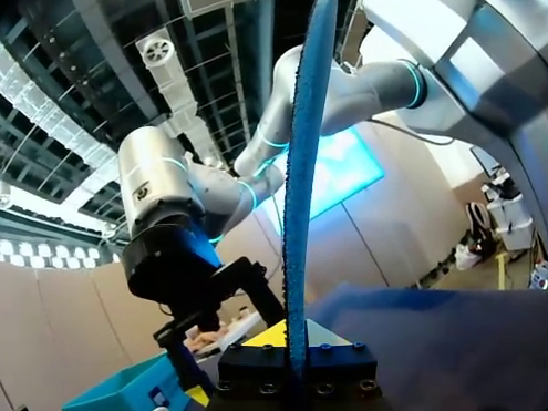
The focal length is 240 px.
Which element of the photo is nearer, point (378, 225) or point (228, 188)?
point (228, 188)

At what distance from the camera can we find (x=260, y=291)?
0.207 m

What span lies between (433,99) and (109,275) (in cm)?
293.5

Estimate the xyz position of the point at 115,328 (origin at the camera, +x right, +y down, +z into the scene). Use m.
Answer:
(-1.690, 1.184, 1.763)

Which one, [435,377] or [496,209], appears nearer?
[435,377]

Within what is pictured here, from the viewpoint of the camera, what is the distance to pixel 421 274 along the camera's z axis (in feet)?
6.623

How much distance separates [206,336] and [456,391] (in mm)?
1702

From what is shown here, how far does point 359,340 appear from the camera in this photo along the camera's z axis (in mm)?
379

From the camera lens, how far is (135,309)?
6.815ft

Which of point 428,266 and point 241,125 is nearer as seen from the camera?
point 428,266

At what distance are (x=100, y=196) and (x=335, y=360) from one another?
631.9 centimetres

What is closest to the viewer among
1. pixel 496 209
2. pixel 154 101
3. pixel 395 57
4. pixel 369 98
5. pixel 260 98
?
pixel 369 98

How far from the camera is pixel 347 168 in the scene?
186.9cm

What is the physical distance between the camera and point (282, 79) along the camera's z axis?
40.7 centimetres

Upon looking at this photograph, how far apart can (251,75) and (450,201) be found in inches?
178.55

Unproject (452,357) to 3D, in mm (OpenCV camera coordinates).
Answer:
(212, 178, 174)

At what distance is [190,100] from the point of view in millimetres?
4025

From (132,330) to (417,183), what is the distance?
11.530ft

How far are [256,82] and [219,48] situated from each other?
1.222 m

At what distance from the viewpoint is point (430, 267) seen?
6.684ft

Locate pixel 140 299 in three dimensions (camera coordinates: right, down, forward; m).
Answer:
(-1.556, 1.005, 2.192)

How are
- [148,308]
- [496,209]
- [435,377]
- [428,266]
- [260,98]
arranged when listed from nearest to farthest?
[435,377] → [496,209] → [428,266] → [148,308] → [260,98]

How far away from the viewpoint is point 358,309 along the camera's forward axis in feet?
1.817
